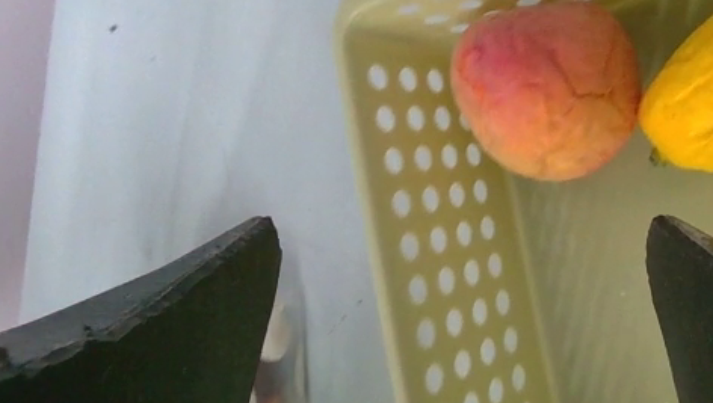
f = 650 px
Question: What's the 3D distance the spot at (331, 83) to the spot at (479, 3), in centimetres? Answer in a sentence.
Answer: Going straight from the spot at (331, 83) to the spot at (479, 3) covers 13.7 centimetres.

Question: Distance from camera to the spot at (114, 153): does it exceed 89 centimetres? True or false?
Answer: False

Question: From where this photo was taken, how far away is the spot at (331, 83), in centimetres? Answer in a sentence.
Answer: From the lens, the spot at (331, 83) is about 33.8 centimetres away.

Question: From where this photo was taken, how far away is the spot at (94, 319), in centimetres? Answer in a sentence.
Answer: The depth of the spot at (94, 319) is 9.5 centimetres.

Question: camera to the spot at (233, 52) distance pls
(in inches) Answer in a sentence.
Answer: Relative to the camera, the spot at (233, 52) sits at a depth of 15.4 inches.

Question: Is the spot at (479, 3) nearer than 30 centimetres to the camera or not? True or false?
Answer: True

